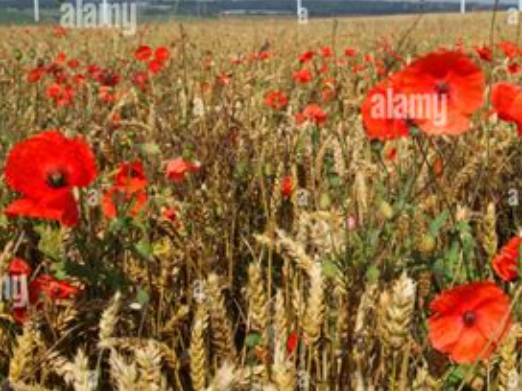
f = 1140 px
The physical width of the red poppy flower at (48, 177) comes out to 70mm.
